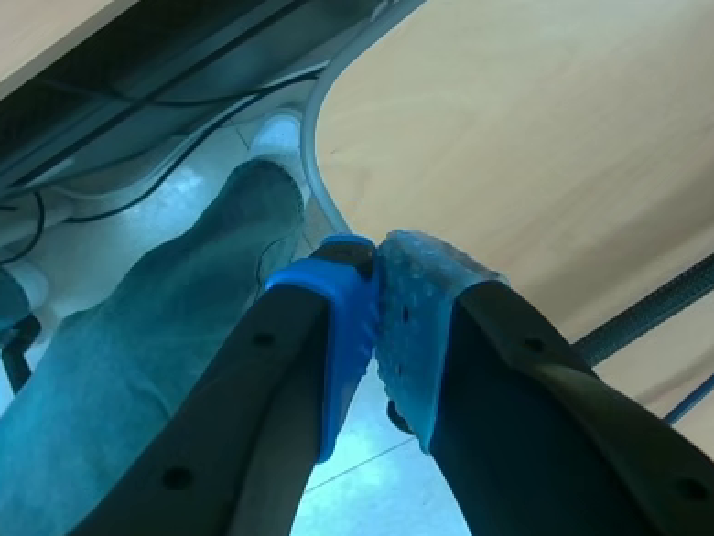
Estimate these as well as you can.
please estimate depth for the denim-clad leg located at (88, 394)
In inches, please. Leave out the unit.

25.4

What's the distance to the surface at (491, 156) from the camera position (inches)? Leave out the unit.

13.7

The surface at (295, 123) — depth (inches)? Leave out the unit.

40.9

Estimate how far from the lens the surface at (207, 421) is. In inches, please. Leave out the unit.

3.0

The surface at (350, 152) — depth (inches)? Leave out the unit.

13.8

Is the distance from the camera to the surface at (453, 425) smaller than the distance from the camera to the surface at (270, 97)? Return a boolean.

True

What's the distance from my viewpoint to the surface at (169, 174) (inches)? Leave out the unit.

43.8

